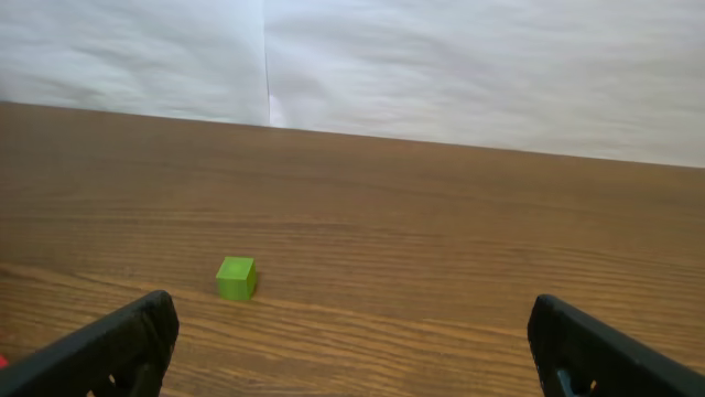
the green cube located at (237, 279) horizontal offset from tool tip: left: 11 centimetres
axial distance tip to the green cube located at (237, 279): 14 centimetres
